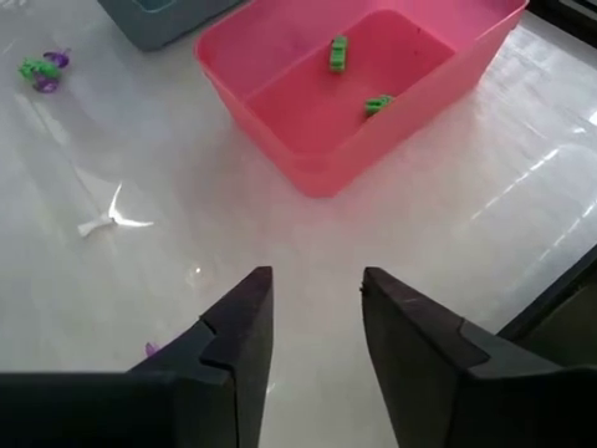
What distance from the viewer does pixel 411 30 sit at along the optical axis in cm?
32.6

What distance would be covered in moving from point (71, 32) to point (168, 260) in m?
0.264

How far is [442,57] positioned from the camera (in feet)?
1.019

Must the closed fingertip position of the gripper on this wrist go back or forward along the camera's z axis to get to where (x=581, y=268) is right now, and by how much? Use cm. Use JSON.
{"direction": "forward", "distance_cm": 8.2}

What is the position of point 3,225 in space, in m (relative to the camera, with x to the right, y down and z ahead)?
(-0.221, 0.001, 0.295)

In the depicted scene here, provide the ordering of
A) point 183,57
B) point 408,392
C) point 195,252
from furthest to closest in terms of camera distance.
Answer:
point 183,57, point 195,252, point 408,392

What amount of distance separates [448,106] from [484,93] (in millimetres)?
30

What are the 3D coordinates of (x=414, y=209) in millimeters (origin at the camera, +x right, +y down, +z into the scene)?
(76, -9, 267)

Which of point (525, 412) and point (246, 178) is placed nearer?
point (525, 412)

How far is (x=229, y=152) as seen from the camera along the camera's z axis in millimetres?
301

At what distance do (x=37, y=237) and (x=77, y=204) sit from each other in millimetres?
36

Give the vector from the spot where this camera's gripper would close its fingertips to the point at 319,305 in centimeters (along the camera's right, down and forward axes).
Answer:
(0.4, 3.2, 13.9)

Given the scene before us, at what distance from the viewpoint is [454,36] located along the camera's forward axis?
0.306 m

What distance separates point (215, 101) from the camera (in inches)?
12.68

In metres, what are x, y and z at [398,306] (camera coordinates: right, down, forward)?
(0.020, 0.017, 0.083)

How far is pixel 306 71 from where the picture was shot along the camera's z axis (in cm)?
32.1

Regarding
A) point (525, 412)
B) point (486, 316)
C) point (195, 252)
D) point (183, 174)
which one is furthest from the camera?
point (183, 174)

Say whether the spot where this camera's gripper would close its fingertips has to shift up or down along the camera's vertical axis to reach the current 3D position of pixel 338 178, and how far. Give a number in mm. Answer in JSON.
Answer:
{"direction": "up", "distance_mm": 47}

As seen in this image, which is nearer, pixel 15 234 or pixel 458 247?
pixel 458 247

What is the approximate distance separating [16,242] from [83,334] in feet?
0.310

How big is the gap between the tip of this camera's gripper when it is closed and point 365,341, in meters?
0.140

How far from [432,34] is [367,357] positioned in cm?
25.2

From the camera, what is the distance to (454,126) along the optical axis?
289 millimetres

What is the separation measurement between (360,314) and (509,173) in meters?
0.138

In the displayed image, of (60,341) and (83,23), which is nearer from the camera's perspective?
(60,341)

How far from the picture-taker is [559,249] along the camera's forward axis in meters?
0.246

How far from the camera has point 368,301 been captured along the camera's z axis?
101 mm
